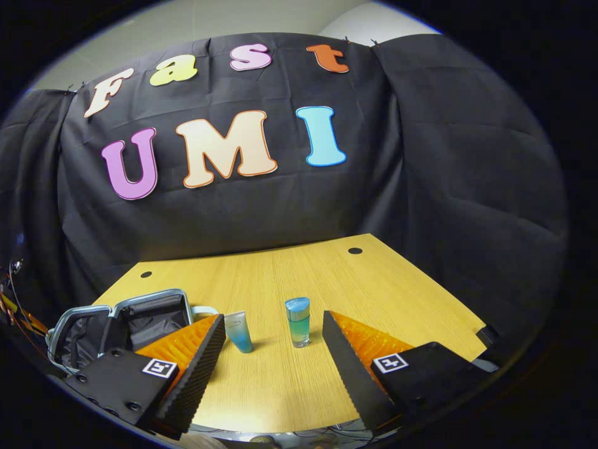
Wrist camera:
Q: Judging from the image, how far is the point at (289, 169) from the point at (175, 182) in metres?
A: around 0.468 meters
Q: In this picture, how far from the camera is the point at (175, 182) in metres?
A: around 0.667 meters
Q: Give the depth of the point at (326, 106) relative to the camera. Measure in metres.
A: around 0.780 meters
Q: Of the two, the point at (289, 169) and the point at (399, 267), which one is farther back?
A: the point at (289, 169)
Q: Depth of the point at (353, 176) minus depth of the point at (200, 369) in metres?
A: around 0.791 meters
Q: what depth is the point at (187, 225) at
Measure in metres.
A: around 0.733 meters
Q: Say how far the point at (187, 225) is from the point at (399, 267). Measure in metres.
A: around 0.835 meters
